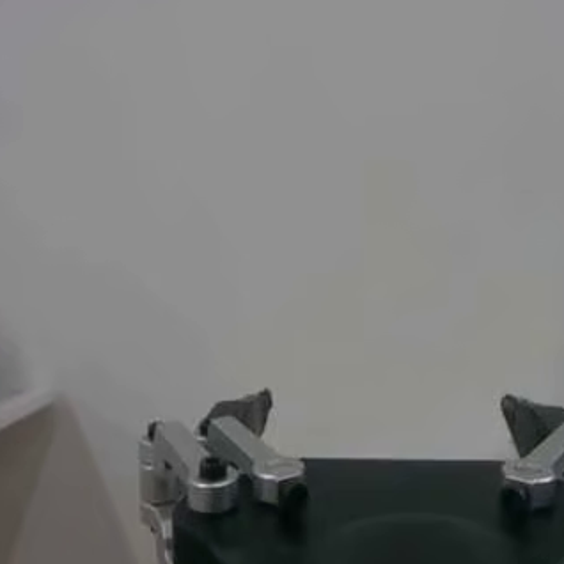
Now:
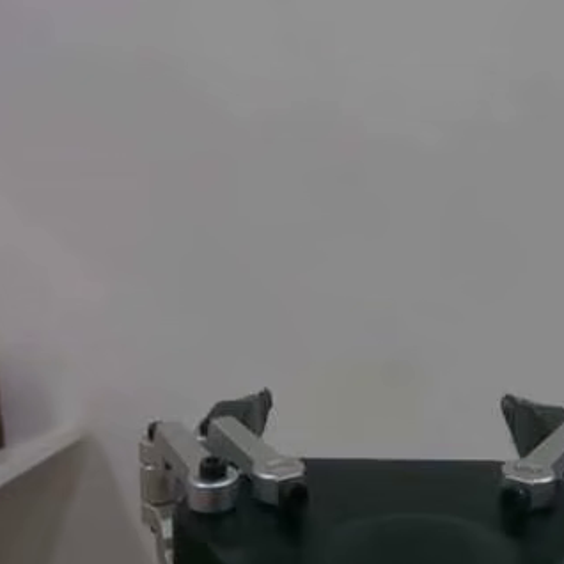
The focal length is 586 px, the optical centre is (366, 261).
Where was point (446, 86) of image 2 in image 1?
[414, 67]
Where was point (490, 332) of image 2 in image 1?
[450, 308]
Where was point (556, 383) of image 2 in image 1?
[511, 359]
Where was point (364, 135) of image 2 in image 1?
[333, 114]
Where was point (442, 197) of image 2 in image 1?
[407, 176]
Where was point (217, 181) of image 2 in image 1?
[188, 155]
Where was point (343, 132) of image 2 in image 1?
[312, 110]
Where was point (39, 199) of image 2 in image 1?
[13, 168]
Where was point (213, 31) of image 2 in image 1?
[187, 5]
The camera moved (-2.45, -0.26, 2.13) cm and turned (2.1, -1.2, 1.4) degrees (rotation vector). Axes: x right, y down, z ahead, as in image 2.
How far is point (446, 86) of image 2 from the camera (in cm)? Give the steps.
Match in image 1: (414, 67)
Lens distortion: small
With the camera's turn undone = (414, 67) rotated by (-2.1, 1.2, -1.4) degrees = (421, 89)
Parallax in x = 421 - 446 = -25 px
Pixels from centre = 421 - 366 = 55 px
Depth = (focal length * move right - pixels from centre * move ahead) / parallax = (586 * (-2.45) - 55 * 2.13) / (-25) = (-1435.7 - 117.15) / (-25) = -1552.85 / (-25) = 62.1 cm
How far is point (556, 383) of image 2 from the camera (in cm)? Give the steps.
Match in image 1: (511, 359)
Lens distortion: small
With the camera's turn undone = (511, 359) rotated by (-2.1, 1.2, -1.4) degrees = (528, 378)
Parallax in x = 528 - 556 = -28 px
Pixels from centre = 528 - 366 = 162 px
Depth = (focal length * move right - pixels from centre * move ahead) / parallax = (586 * (-2.45) - 162 * 2.13) / (-28) = (-1435.7 - 345.06) / (-28) = -1780.76 / (-28) = 63.6 cm
